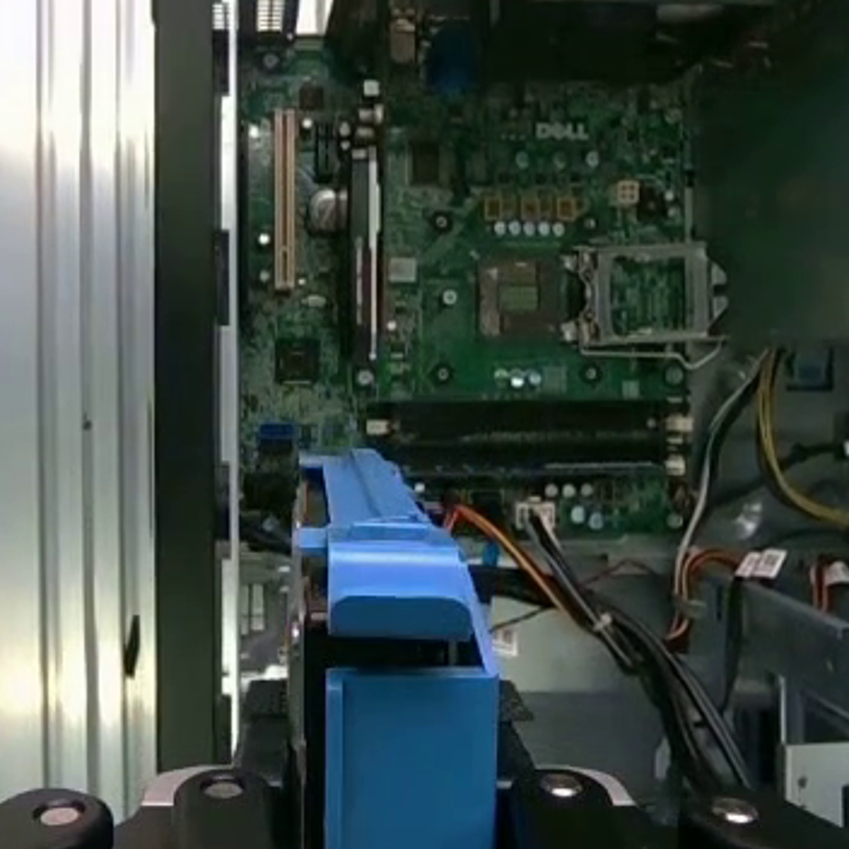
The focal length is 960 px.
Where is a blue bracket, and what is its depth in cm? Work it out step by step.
Pixel: (411, 732)
Edge pixels: (327, 678), (495, 665)
Size in the image = √((495 - 327)² + (678 - 665)²) = 169 px
True size ≈ 2.1 cm
Distance = focal length × true size / size in the image = 960 × 2.1 / 169 = 11.9 cm
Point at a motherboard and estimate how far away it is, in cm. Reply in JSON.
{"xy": [476, 285], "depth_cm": 47.3}
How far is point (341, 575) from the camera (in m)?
0.119
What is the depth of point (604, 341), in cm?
46.9
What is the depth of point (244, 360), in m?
0.465
